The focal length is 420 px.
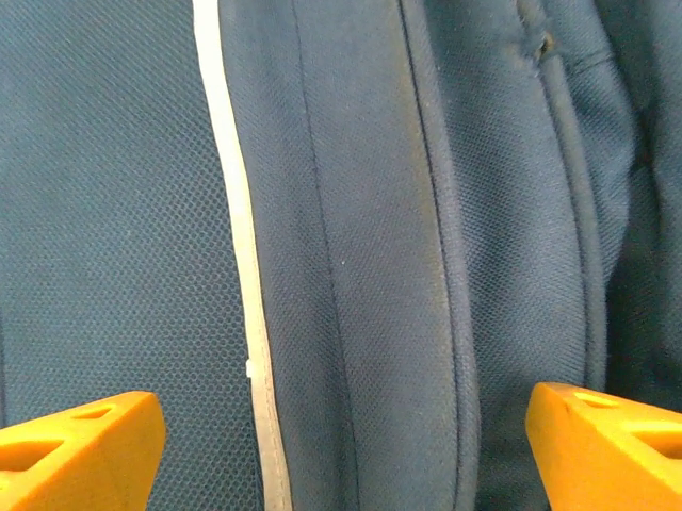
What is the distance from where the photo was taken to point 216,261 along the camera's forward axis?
0.105m

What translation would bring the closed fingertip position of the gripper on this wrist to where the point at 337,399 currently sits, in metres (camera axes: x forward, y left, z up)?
(0.014, 0.002, -0.003)

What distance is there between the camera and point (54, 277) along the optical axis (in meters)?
0.121

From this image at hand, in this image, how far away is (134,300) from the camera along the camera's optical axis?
0.112 meters

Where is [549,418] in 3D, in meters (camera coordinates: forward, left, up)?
(0.084, -0.043, -0.033)

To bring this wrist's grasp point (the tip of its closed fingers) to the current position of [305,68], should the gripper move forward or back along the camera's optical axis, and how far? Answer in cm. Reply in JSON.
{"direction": "forward", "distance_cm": 3.7}

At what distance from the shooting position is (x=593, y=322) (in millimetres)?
97

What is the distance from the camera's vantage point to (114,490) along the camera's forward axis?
0.076 metres

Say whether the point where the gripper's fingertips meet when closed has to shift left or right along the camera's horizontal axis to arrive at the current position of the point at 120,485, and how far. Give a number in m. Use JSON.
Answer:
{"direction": "left", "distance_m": 0.043}

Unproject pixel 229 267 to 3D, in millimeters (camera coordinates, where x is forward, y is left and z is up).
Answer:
(105, 27, -3)

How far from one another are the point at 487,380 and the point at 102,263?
108mm

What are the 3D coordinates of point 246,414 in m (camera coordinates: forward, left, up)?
(0.104, 0.023, -0.040)

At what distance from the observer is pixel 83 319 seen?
0.386 ft

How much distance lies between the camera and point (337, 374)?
10.8 cm

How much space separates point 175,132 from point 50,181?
0.046 m

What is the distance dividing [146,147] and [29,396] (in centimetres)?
8.2

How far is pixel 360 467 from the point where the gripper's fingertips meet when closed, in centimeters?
2.3

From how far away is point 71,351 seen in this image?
119mm

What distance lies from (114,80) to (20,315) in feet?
0.246

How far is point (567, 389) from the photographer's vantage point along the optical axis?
85mm

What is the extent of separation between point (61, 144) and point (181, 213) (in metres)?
0.049

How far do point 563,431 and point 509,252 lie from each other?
40 millimetres
